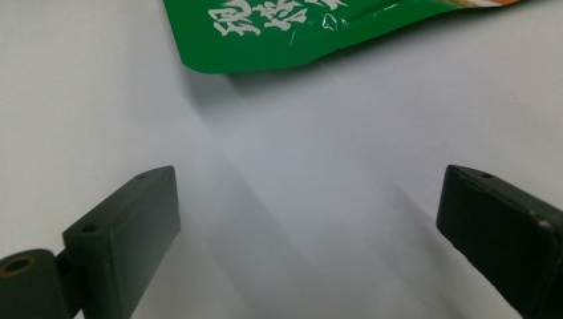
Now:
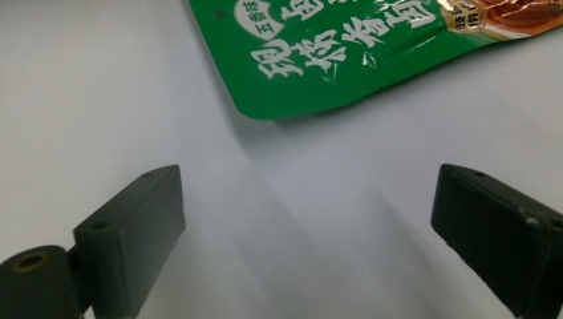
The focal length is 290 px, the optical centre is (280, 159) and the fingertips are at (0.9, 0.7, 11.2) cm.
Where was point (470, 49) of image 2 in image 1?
[433, 15]
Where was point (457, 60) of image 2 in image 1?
[420, 26]
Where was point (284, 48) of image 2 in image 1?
[245, 8]
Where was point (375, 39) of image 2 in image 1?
[338, 1]
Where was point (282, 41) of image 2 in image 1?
[243, 2]
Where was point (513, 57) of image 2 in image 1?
[483, 27]
